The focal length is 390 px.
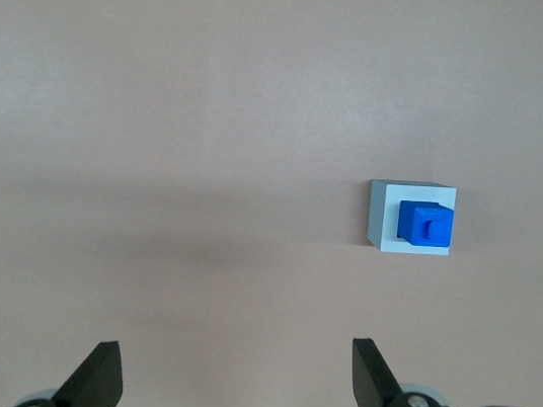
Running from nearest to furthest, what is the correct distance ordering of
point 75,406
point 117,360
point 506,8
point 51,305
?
point 75,406 < point 117,360 < point 506,8 < point 51,305

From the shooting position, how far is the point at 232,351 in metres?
0.634

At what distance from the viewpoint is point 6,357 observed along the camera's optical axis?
643 mm

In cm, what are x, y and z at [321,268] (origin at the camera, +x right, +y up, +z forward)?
(7.8, -10.2, 61.1)

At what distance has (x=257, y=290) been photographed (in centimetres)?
61.8

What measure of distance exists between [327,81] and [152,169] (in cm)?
29.3

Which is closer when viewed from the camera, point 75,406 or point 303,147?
point 75,406

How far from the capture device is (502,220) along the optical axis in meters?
0.595

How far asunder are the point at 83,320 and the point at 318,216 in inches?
16.47

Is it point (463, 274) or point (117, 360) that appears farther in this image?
point (463, 274)

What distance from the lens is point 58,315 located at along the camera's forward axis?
2.068 feet

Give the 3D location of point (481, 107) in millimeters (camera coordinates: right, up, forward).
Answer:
(307, 140, 572)

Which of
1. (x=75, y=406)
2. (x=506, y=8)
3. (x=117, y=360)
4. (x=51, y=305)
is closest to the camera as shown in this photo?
(x=75, y=406)

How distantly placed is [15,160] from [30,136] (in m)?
0.046

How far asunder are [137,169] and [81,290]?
0.720 feet

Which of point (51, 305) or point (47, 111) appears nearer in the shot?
point (47, 111)

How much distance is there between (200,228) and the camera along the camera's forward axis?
0.605 meters

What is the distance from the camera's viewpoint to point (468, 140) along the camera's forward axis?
0.579m

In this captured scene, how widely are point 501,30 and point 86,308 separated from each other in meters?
0.758

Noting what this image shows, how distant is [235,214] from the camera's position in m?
0.601

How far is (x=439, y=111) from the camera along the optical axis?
0.574 meters

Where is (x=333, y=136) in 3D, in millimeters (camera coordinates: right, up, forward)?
(92, 100, 582)

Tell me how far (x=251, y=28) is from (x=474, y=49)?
1.054 feet
